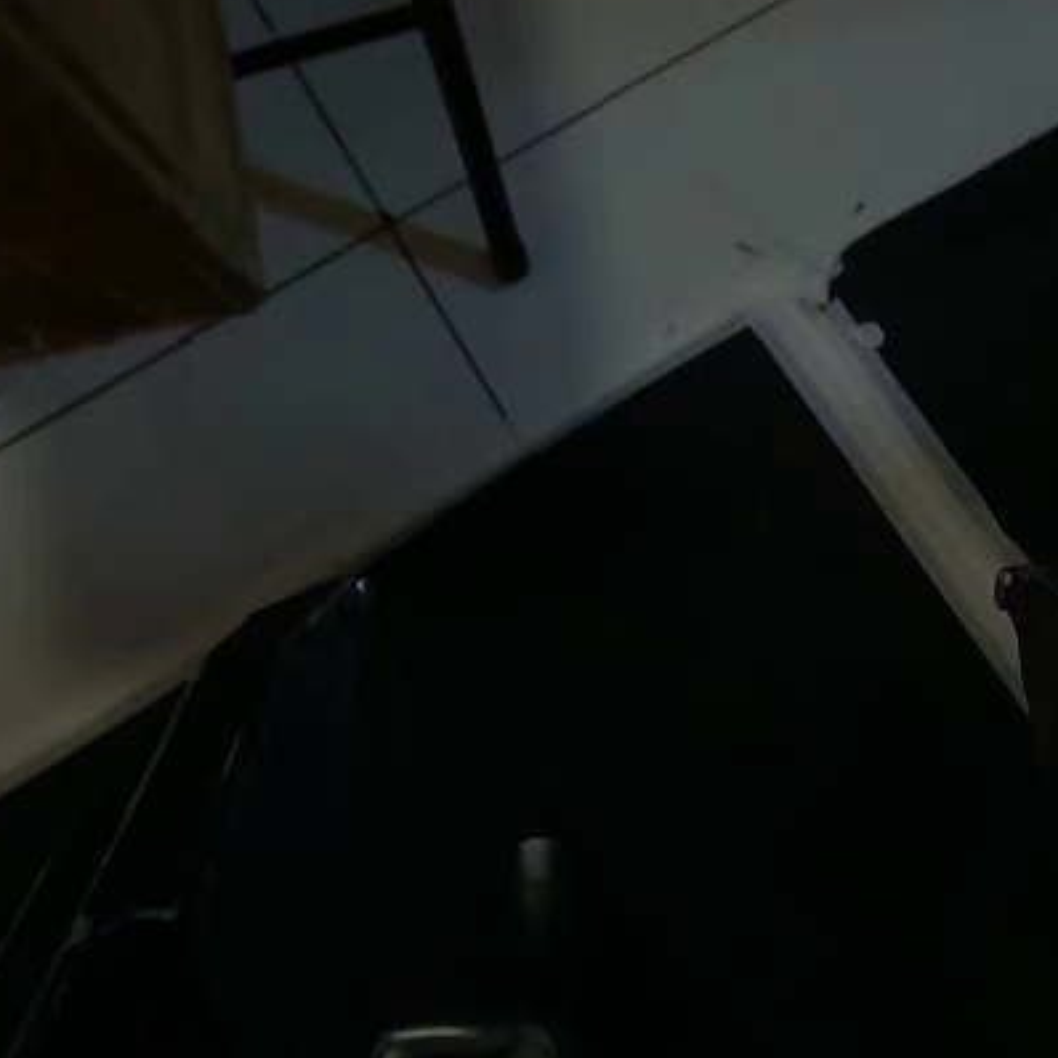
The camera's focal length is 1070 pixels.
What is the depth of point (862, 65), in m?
0.776
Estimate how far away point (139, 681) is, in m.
0.714
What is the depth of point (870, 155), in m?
0.763
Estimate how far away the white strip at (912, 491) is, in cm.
73.0
